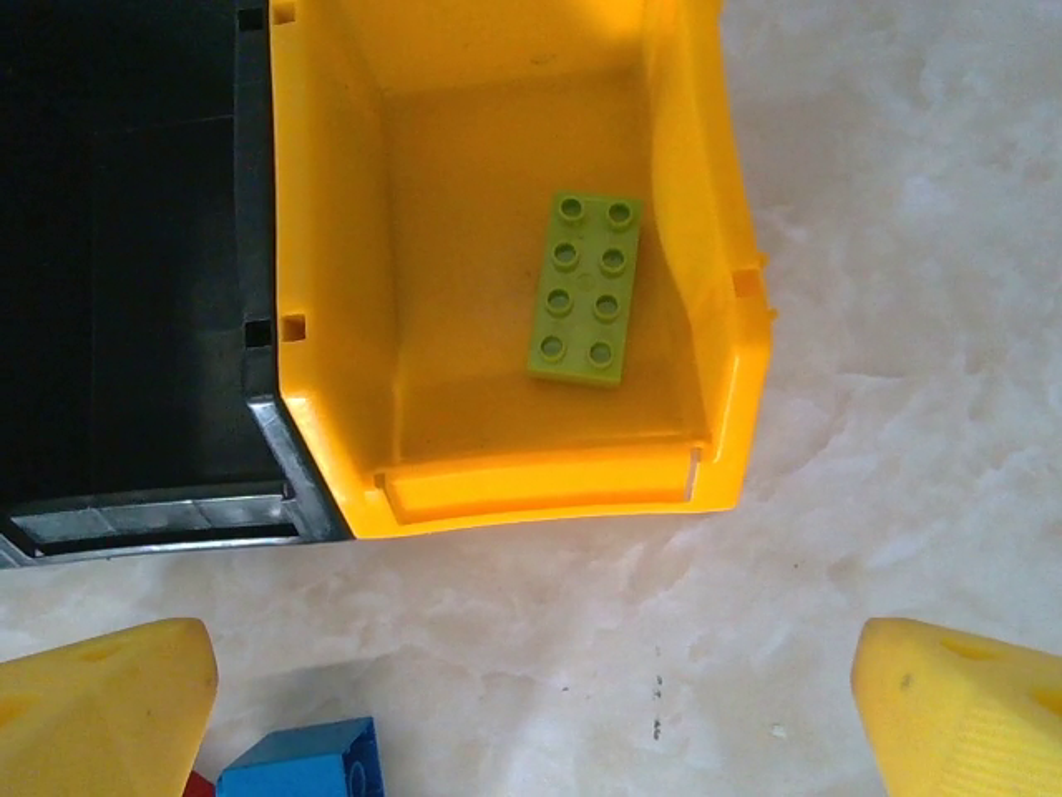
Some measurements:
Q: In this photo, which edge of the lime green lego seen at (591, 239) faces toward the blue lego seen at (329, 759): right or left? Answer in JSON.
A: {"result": "left"}
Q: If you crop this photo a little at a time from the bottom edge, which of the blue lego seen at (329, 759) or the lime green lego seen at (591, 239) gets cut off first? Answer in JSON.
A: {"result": "the blue lego"}
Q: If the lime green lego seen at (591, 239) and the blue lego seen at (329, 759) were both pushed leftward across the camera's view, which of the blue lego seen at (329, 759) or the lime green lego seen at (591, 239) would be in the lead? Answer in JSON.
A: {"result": "the blue lego"}
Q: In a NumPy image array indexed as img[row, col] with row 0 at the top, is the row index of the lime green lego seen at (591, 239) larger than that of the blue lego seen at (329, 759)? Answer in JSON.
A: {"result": "no"}
